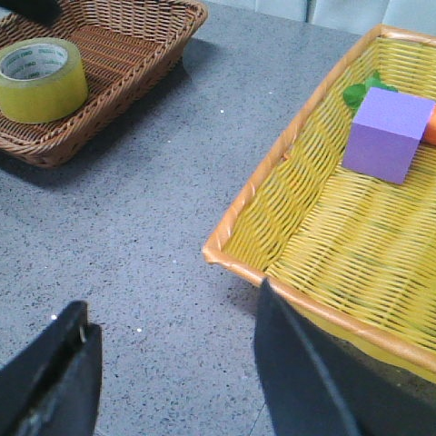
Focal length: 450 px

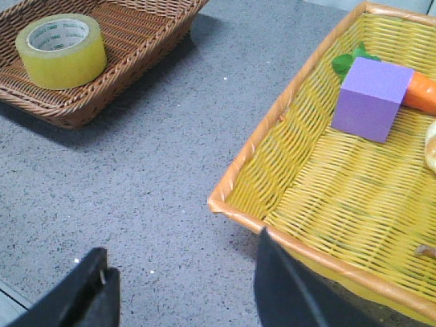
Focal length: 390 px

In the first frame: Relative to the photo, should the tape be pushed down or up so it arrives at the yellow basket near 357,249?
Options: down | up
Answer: down
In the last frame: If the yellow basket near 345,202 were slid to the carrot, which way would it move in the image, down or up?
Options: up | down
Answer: up
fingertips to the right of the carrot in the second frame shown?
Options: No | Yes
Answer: No
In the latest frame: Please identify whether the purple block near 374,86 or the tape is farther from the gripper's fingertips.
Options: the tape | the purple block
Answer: the tape
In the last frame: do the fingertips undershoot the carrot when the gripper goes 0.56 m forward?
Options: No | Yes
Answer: No
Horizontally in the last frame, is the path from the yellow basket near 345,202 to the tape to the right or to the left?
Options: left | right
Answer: left
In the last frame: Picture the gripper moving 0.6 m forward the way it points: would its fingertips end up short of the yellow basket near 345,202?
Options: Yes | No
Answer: No
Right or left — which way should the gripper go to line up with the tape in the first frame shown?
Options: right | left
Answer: left
